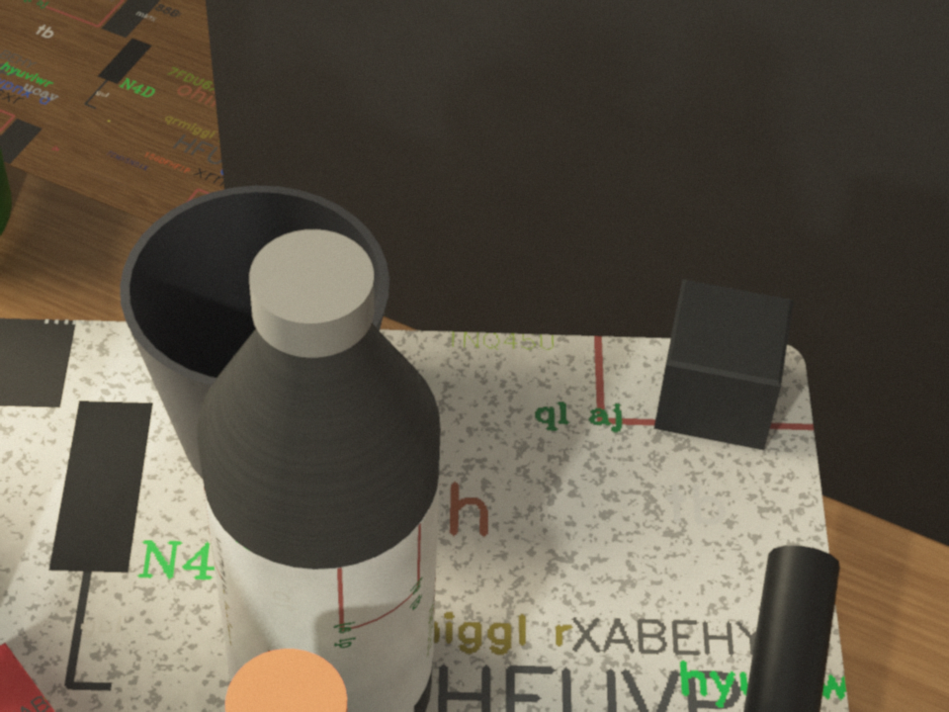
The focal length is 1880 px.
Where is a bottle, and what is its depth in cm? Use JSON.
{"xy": [324, 480], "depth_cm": 47.6}
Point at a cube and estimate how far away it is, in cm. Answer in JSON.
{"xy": [724, 365], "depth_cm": 64.8}
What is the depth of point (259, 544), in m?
0.494
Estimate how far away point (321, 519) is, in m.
0.481
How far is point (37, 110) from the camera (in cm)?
194.7
